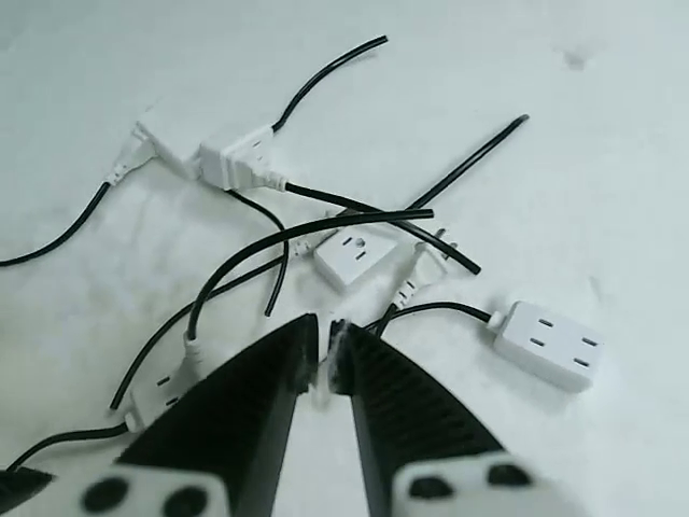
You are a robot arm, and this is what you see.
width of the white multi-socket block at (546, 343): 3cm
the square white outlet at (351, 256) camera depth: 26cm
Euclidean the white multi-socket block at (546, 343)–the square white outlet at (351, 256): 11cm
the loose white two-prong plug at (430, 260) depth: 26cm
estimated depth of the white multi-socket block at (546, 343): 24cm
